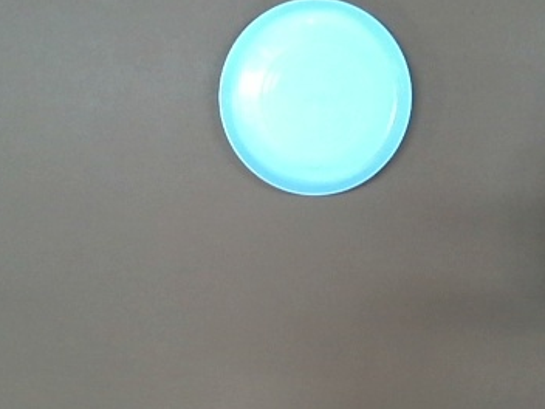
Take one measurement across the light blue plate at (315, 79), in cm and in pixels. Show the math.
Actual span: about 18.4 cm
Edge pixels: (219, 96), (411, 96)
Span in pixels = 411 - 219 = 192 px
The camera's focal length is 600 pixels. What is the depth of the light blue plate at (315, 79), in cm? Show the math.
Depth = focal length * actual span / span in pixels = 600 * 18.4 / 192 = 57.5 cm
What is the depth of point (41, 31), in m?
0.58
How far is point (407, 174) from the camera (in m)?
0.60
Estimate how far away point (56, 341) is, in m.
0.65
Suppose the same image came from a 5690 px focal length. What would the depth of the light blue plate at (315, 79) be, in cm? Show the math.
Depth = focal length * actual span / span in pixels = 5690 * 18.4 / 192 = 545.3 cm
